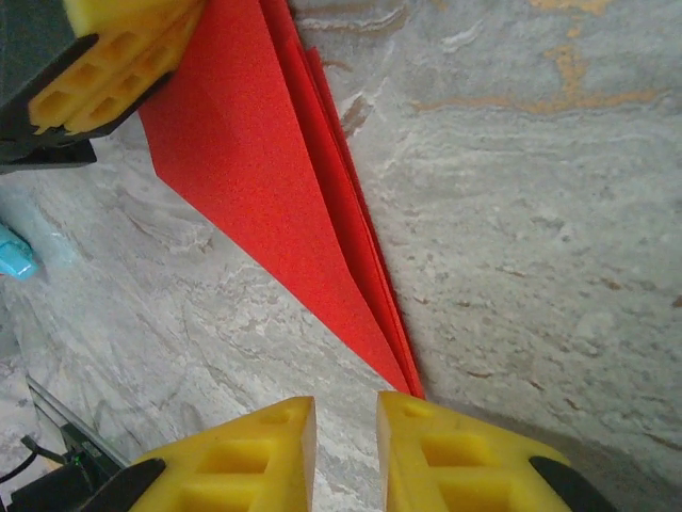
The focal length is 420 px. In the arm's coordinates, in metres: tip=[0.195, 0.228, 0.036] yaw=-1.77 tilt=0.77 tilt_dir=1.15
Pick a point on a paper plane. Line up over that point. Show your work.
Paper plane: pixel (268, 181)
Spot straight below the gripper: (400, 376)
Offset right in the image ≈ -0.046 m
Offset up in the image ≈ 0.047 m
Image right, in the arm's axes = (cos(yaw), sin(yaw)) = (cos(-1.77), sin(-1.77)) = (-0.198, -0.980)
Image up, in the arm's axes = (-sin(yaw), cos(yaw)) = (0.980, -0.198)
Move = offset right × image right + offset up × image up = -0.046 × (-0.198, -0.980) + 0.047 × (0.980, -0.198) = (0.055, 0.036) m
New position = tip + move = (0.195, 0.228) + (0.055, 0.036) = (0.250, 0.264) m
Length of the move = √(0.055² + 0.036²) = 0.066 m
Lined up before the move (within 0.02 m)? 0.066 ≥ 0.02, so no
